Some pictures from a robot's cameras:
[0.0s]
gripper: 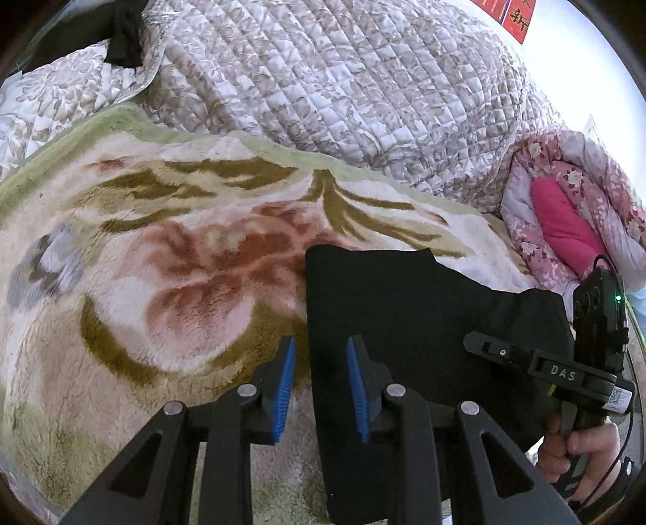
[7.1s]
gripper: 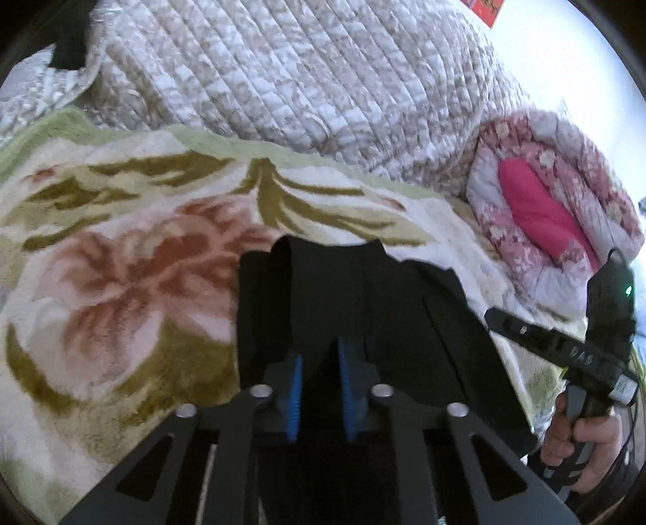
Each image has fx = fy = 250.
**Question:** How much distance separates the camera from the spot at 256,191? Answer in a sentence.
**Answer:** That's 26.6 cm.

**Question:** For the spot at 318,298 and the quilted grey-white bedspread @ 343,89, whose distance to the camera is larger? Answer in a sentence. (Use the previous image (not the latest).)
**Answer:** The quilted grey-white bedspread @ 343,89, it's more distant.

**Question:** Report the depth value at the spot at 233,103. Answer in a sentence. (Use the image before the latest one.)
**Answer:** The camera is 33.1 cm from the spot at 233,103.

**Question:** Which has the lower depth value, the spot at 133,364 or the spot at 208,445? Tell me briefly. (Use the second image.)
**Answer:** Closer: the spot at 208,445

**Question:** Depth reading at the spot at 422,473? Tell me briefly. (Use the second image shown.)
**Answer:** Depth: 4.3 cm.

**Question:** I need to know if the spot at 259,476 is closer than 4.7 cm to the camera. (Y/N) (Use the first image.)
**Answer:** N

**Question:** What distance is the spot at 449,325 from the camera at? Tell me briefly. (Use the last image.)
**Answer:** Somewhere near 18.8 cm.

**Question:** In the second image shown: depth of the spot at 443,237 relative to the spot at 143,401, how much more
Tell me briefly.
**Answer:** by 26.9 cm

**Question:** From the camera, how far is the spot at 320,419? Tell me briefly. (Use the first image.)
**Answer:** Maybe 11.5 cm.

